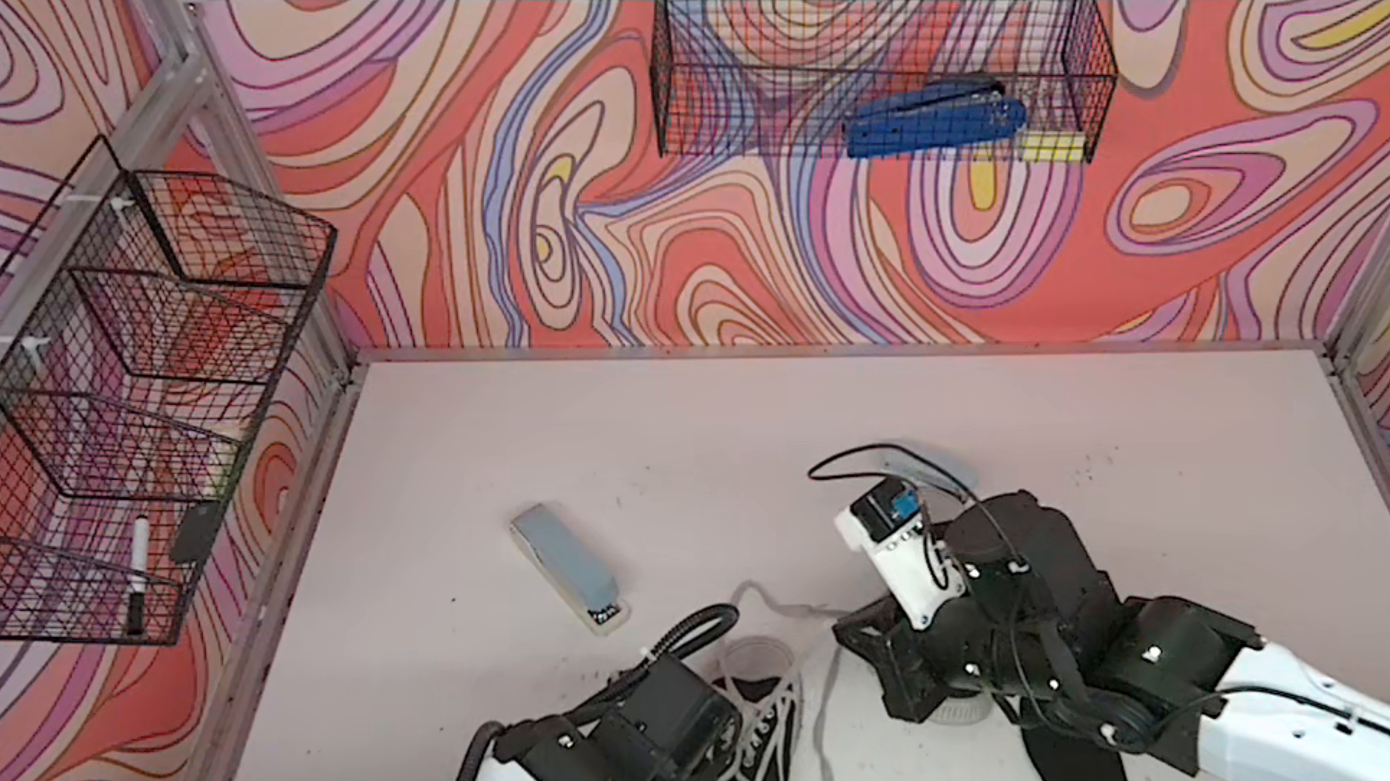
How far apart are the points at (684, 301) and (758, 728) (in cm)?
53.4
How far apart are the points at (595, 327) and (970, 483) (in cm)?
47.8
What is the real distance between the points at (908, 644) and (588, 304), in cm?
69.4
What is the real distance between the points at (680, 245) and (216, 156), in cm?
45.7
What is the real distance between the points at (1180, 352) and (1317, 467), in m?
0.214
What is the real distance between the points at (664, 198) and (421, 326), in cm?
34.6
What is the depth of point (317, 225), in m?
0.863
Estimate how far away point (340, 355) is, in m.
1.236
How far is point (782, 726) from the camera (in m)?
0.886
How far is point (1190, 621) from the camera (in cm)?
56.4
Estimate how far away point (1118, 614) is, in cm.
60.0
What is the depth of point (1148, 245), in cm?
116.7
